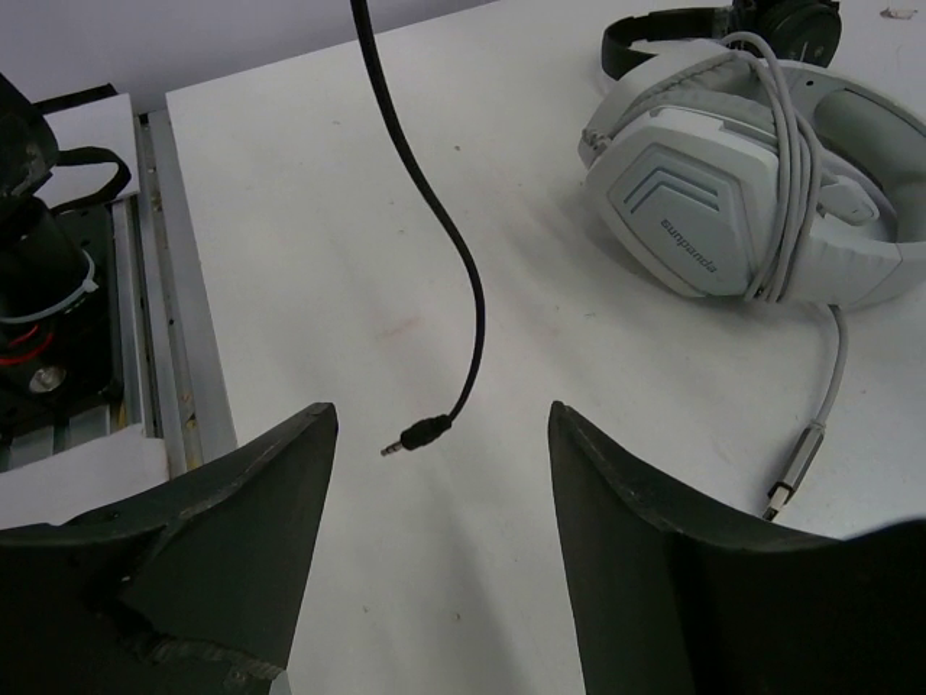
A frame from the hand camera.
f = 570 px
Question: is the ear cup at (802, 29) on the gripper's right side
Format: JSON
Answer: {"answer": true}

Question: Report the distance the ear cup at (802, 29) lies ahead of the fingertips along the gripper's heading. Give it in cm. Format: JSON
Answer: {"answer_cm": 35.1}

